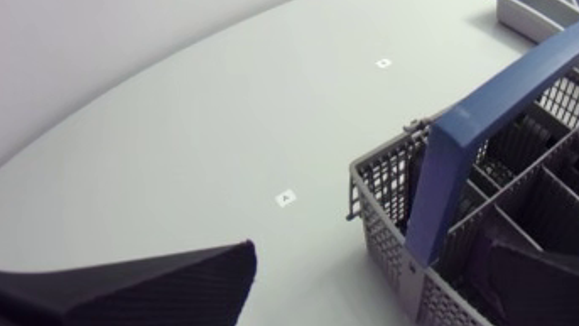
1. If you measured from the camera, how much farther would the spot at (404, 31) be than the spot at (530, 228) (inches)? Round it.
11 inches.
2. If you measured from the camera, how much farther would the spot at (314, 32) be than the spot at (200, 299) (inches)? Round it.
19 inches.
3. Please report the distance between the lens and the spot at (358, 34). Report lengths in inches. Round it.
21 inches.
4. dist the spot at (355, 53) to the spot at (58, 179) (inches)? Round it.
18 inches.
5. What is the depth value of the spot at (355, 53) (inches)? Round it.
20 inches.
